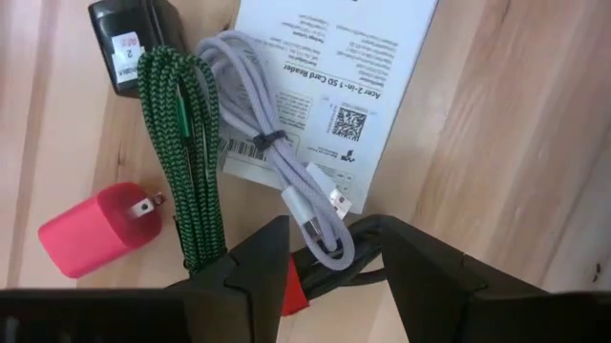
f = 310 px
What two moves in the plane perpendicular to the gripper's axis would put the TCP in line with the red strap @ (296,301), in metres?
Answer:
left 0.015 m, down 0.047 m
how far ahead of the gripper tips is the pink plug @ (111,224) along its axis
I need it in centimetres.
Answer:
3.2 cm
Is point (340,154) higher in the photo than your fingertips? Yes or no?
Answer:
yes
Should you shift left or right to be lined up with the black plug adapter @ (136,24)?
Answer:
left
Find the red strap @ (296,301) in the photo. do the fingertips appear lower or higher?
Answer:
higher
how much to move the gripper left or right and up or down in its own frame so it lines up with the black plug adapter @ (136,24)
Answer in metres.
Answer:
left 0.085 m, up 0.069 m
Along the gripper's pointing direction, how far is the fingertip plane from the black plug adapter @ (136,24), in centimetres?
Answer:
5.2 cm
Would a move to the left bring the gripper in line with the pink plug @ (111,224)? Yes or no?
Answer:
yes
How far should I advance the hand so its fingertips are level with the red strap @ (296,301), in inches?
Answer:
0.5 in
